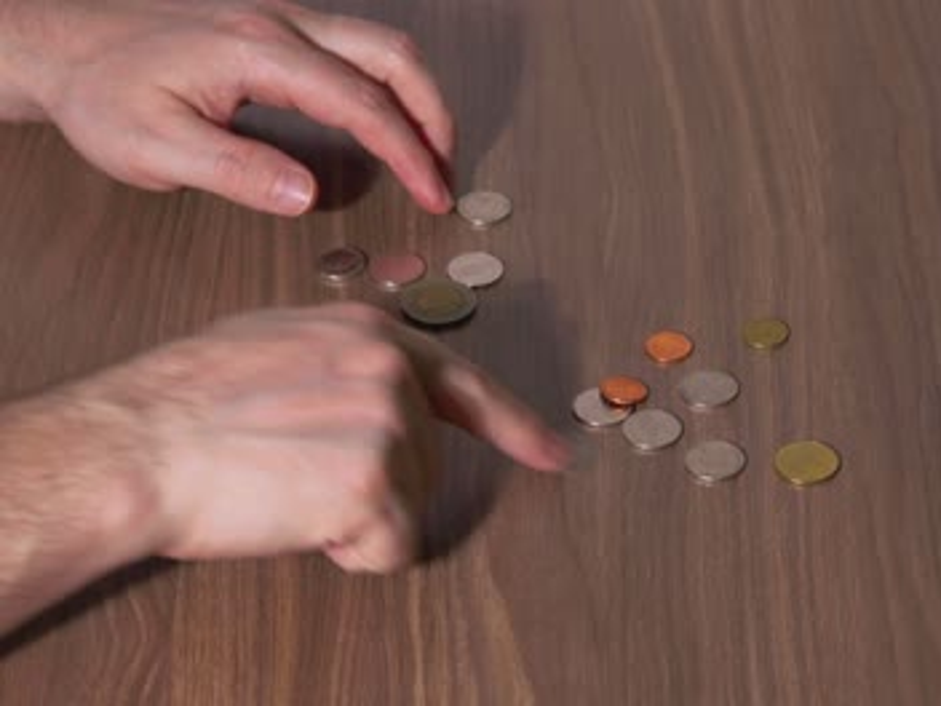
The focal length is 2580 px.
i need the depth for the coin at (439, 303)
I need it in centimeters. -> It's 89.4 centimeters away.
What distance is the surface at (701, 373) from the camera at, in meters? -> It's 0.862 meters away.
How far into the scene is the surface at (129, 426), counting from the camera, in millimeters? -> 809 millimeters, roughly.
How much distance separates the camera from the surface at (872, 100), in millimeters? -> Maybe 998 millimeters.
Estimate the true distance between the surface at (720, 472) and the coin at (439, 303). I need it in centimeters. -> About 13.0 centimeters.
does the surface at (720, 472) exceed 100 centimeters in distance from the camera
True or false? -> False.
